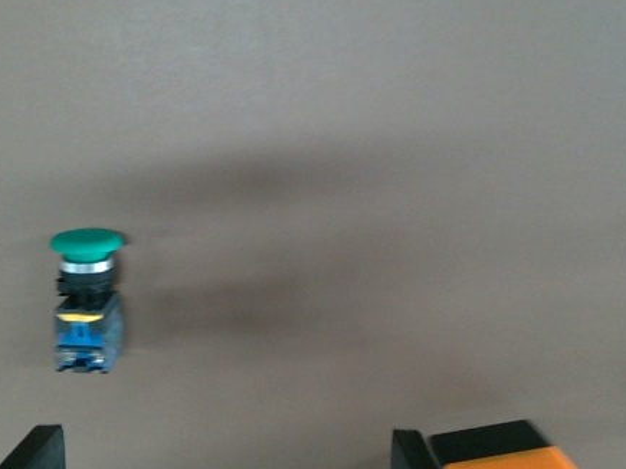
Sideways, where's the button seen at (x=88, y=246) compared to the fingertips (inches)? Left by 3.4 in
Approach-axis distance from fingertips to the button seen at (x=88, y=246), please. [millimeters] Approx. 147 mm
